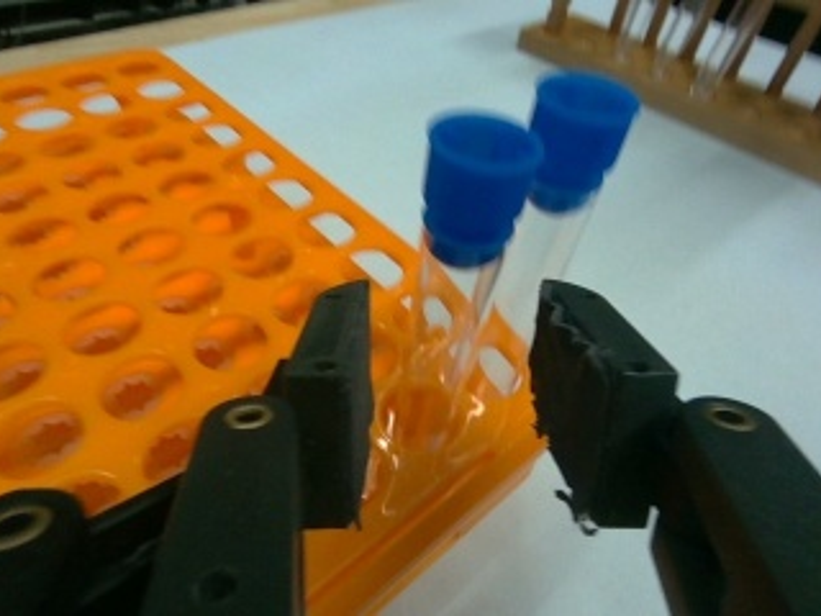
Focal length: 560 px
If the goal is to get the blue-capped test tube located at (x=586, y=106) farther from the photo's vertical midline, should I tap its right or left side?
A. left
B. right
A.
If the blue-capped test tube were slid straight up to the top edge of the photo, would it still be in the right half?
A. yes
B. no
A.
